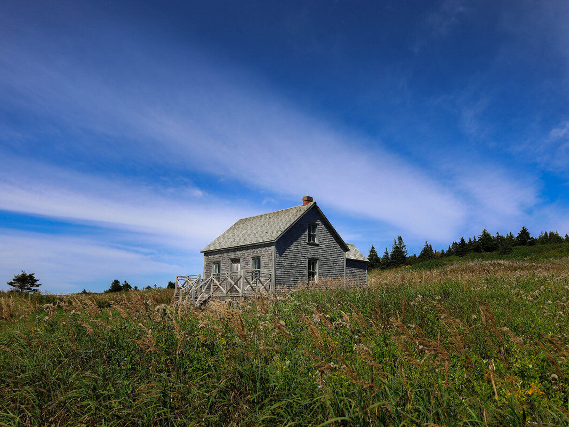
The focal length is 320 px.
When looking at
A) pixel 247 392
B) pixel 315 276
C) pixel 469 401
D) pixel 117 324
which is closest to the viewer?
pixel 469 401

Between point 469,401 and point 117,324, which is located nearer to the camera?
point 469,401

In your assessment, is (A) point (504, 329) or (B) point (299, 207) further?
(B) point (299, 207)

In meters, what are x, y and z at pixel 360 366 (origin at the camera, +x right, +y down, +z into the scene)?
(0.83, 1.67, 3.50)

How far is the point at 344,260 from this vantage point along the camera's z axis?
27421mm

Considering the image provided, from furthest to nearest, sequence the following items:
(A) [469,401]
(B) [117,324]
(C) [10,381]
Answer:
1. (B) [117,324]
2. (C) [10,381]
3. (A) [469,401]

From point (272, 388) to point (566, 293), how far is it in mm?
8868

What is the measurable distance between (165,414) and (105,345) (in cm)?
256

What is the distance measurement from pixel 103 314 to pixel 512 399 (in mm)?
8200

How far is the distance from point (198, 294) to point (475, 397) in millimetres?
17878

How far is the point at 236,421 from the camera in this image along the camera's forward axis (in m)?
3.38

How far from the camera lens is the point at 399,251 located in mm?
59885

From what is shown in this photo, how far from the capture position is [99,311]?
22.9 ft

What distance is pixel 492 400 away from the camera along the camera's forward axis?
3215 millimetres

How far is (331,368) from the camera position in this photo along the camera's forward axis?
3803 millimetres

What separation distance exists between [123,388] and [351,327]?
3.51 meters

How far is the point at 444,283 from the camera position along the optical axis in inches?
409

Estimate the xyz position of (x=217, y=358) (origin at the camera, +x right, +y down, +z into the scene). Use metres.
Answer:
(-0.91, 1.99, 4.44)

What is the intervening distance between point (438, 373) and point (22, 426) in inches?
190

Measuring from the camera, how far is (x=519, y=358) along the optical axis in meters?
4.28

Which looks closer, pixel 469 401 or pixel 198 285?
pixel 469 401

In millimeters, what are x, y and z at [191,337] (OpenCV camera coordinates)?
(-1470, 1970, 5178)

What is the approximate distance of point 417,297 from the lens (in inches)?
276
